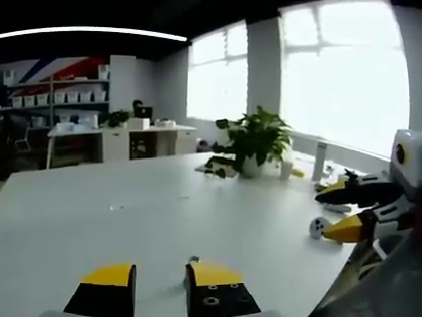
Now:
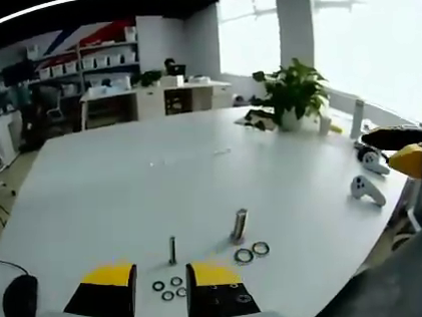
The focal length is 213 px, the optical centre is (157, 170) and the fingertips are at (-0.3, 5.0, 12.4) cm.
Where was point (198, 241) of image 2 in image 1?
[157, 283]
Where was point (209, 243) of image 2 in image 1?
[167, 286]
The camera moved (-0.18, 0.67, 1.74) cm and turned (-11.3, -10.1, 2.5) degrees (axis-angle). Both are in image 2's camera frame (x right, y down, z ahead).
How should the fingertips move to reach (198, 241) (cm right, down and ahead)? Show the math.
Same point in image 1: (157, 283)
Lens distortion: too large to triangulate
Depth ≈ 36.8 cm
Right of the camera ≈ 7.5 cm
Down from the camera ≈ 12.8 cm
Offset = (right, down, depth) - fingertips = (7.5, 12.8, 36.8) - (-0.3, 5.0, 12.4) = (7.8, 7.8, 24.4) cm
Is that point where the fingertips would close? no
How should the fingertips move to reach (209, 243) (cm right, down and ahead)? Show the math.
Same point in image 1: (167, 286)
Lens distortion: too large to triangulate
Depth ≈ 35.9 cm
Right of the camera ≈ 9.4 cm
Down from the camera ≈ 13.0 cm
Offset = (right, down, depth) - fingertips = (9.4, 13.0, 35.9) - (-0.3, 5.0, 12.4) = (9.7, 8.0, 23.5) cm
Is that point where the fingertips would close? no
